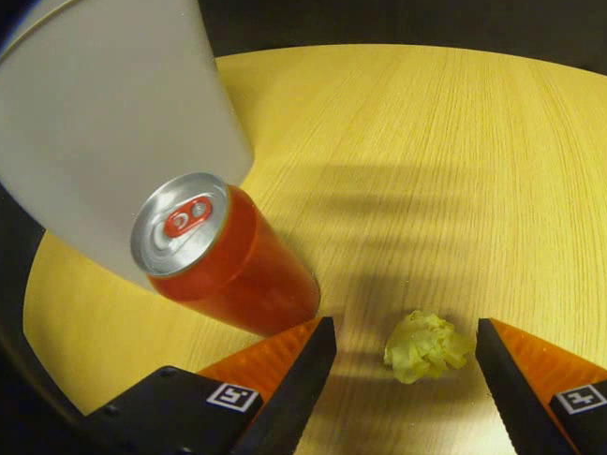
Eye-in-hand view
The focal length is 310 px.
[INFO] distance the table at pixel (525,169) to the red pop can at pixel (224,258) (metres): 0.23
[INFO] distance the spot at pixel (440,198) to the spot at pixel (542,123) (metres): 0.17
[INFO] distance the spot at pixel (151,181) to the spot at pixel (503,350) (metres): 0.20
